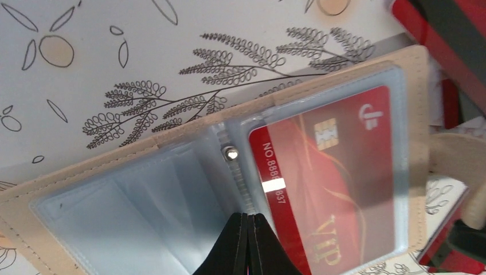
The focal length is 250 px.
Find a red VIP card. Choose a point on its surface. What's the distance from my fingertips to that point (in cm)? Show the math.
Where the fingertips would meet: at (248, 226), depth ≈ 9.5 cm
Red VIP card: at (321, 150), depth ≈ 9.1 cm
Ahead = object depth - fingertip depth = 9.1 - 9.5 = -0.4 cm
Right of the fingertips ≈ 2.7 cm
Down from the fingertips ≈ -2.9 cm
Total distance = √(ahead² + right² + down²) = √((-0.4)² + 2.7² + (-2.9)²) = 4.0 cm
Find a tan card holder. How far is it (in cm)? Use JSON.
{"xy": [44, 204], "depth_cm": 8.4}
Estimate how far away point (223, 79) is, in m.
0.085
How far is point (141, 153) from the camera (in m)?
0.087
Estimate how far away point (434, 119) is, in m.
0.104
